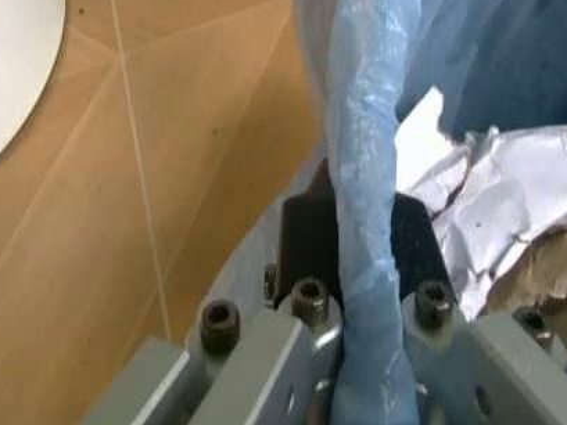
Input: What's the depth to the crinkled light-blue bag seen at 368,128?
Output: 10.2 cm.
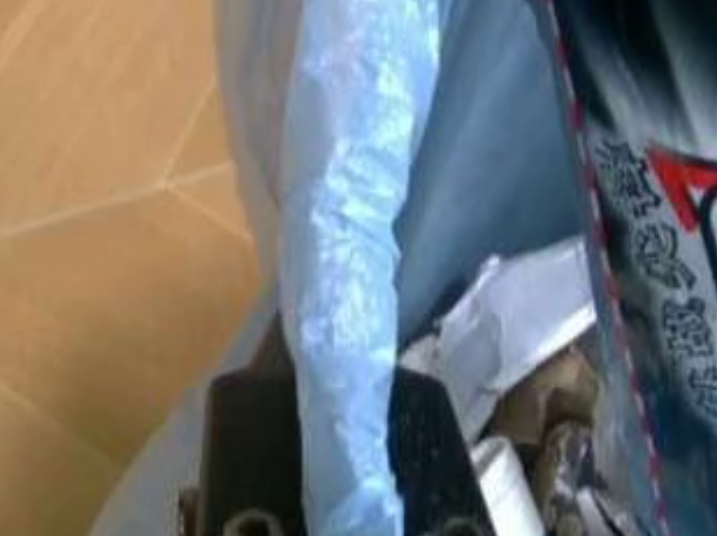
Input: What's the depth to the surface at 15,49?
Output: 50.6 cm.
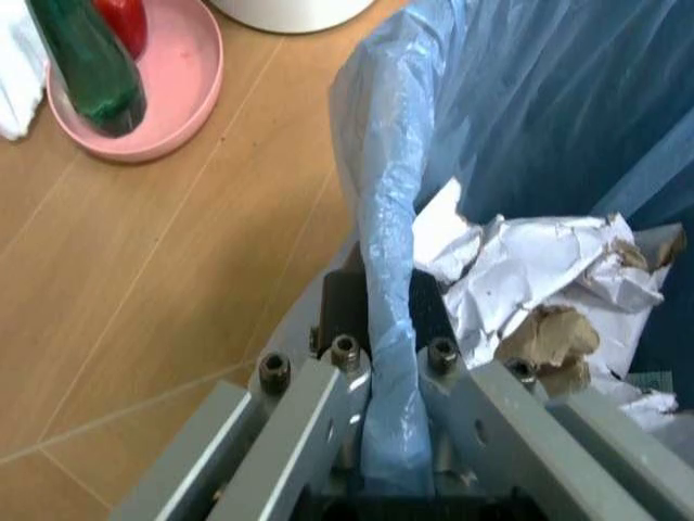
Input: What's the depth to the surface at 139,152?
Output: 40.3 cm.
